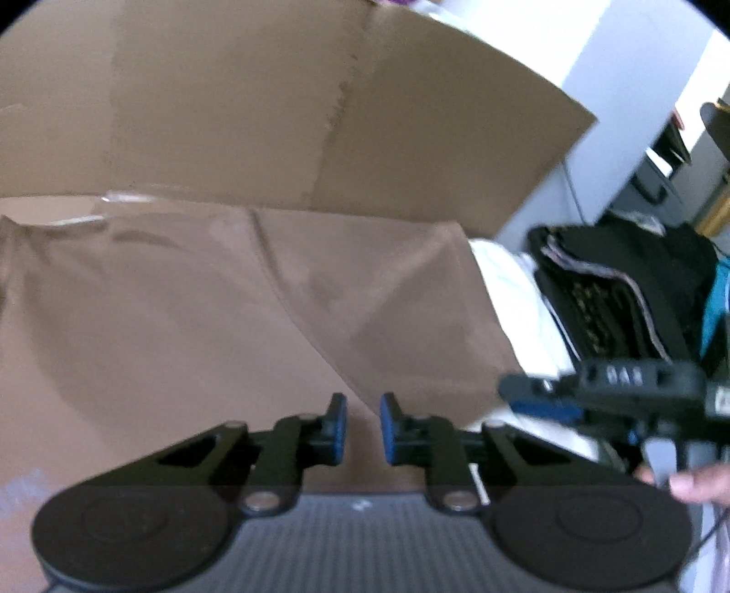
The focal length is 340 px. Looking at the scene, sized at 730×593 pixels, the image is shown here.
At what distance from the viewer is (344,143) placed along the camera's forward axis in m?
0.26

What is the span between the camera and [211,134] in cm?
23.0

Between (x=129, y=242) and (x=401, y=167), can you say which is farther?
(x=401, y=167)

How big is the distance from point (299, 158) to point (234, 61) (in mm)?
107

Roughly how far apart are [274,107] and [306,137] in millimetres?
39

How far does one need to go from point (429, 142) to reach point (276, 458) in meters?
0.28

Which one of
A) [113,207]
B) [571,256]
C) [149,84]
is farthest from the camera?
[571,256]

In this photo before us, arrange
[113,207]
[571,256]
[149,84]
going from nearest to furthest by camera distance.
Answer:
[149,84] < [113,207] < [571,256]

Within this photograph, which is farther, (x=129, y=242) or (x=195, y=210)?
(x=195, y=210)

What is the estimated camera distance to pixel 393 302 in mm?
245

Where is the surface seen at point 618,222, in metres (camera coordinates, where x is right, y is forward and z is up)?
(0.462, 0.457, 0.175)

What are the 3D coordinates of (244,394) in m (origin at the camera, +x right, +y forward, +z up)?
(-0.061, 0.163, -0.039)

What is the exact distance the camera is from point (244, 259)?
0.713 feet

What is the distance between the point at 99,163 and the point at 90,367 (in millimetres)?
211

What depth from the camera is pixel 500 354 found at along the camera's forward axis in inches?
9.68

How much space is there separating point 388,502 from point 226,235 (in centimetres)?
21.7

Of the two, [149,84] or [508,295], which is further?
[508,295]

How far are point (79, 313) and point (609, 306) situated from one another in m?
0.40

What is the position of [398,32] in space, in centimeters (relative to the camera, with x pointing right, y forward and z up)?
(2.5, 17.6, 20.7)

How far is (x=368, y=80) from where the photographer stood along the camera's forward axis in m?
0.21

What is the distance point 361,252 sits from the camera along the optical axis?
0.26m

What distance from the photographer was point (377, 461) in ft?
0.54

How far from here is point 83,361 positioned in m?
0.13
